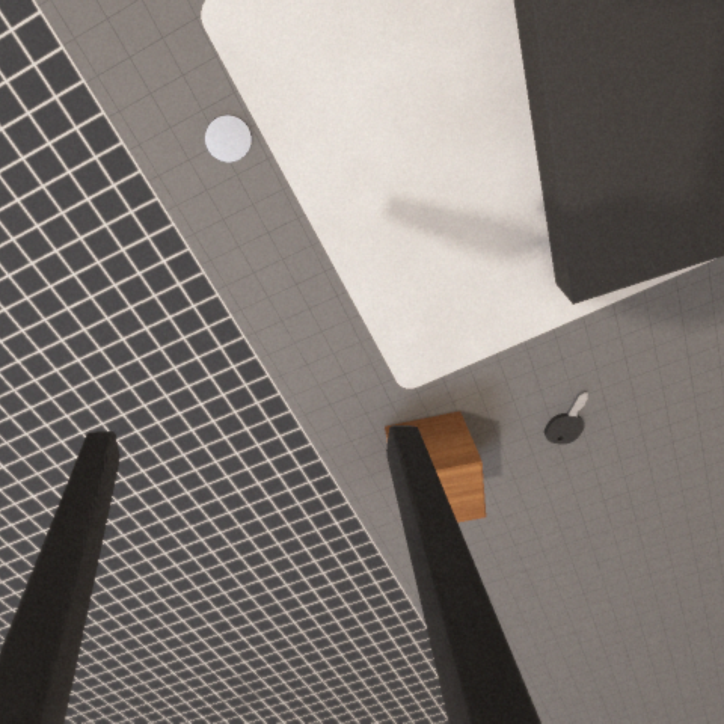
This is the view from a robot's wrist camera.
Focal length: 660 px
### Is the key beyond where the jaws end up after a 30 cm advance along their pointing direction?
no

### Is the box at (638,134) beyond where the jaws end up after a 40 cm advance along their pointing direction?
no

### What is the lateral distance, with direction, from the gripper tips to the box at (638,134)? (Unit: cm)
18.5 cm right

